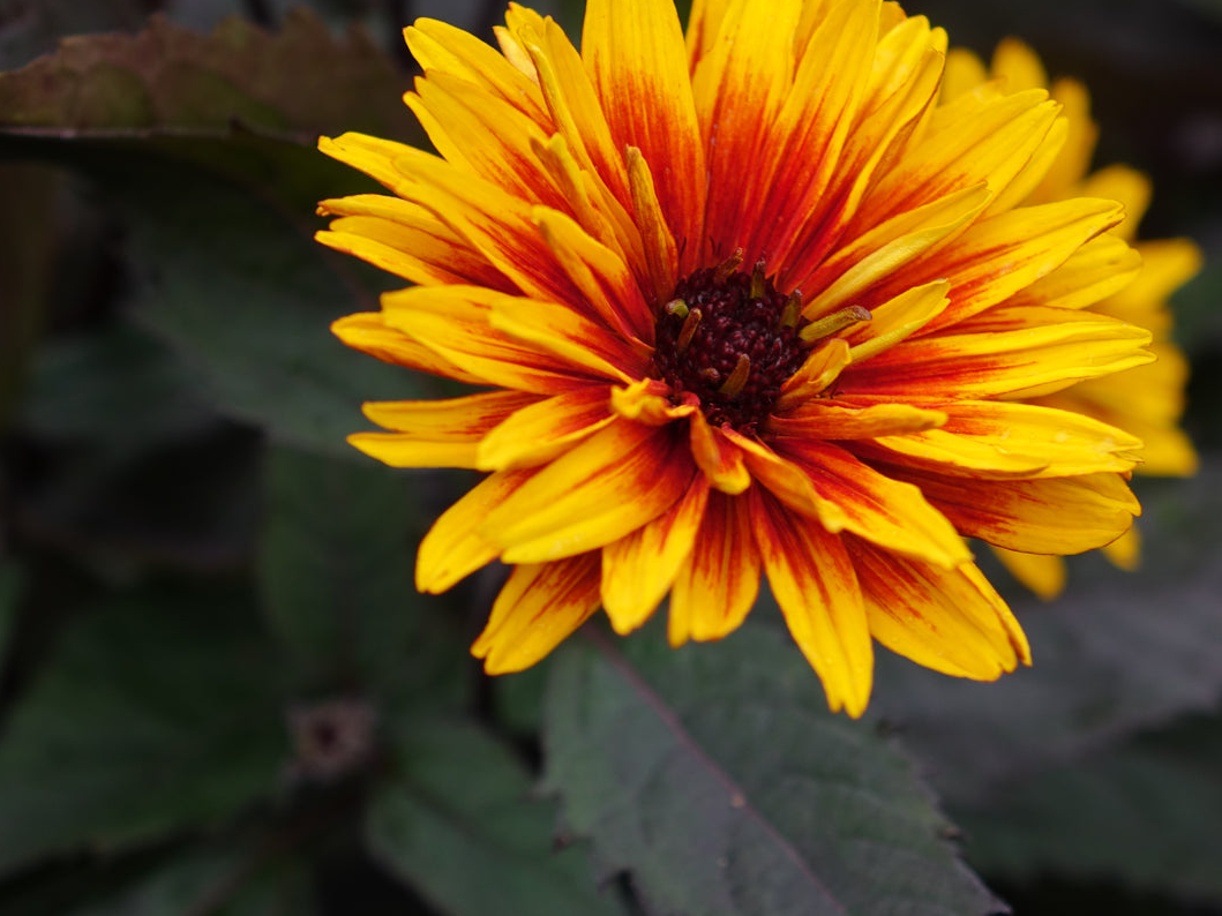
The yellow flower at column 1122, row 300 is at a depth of twenty centimetres.
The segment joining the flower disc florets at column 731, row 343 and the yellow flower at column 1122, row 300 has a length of six centimetres.
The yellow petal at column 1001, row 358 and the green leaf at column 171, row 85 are eight centimetres apart.
